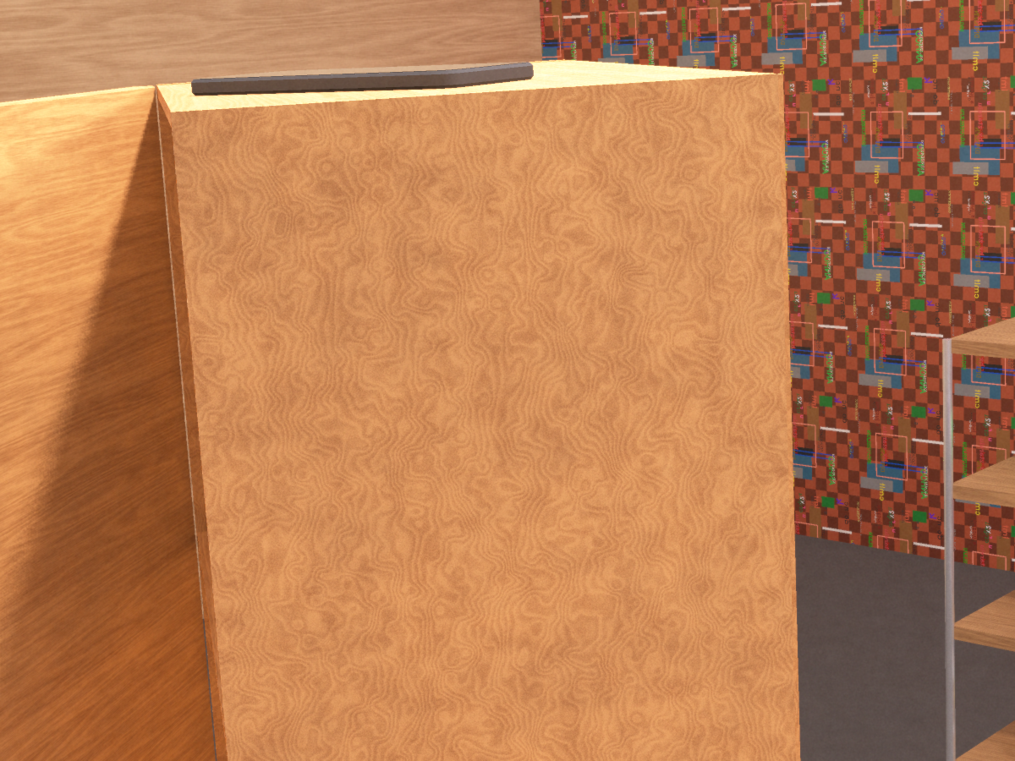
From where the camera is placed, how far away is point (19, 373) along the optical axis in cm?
96.7

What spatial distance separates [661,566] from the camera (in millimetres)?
818

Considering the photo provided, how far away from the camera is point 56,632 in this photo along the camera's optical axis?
3.294 feet

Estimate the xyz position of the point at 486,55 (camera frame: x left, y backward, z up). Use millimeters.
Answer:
(52, -4638, 809)

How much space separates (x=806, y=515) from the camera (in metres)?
4.494

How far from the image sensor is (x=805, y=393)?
4431mm

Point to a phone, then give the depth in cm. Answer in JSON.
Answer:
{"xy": [364, 79], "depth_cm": 85.6}

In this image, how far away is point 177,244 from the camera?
114.1 cm

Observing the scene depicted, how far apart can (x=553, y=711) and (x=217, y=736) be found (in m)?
0.443

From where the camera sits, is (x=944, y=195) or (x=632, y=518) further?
(x=944, y=195)

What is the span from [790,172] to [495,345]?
365.5cm

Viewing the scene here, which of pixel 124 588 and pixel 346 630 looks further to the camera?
pixel 124 588

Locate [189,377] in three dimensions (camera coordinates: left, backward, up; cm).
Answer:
(19.8, -115.7, 0.2)

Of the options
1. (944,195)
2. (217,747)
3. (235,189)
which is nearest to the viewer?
(235,189)

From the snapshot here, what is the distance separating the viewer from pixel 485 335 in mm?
783

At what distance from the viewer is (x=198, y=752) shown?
3.880ft

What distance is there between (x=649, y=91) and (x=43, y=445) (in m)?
0.404

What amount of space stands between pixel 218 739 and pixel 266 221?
543 millimetres
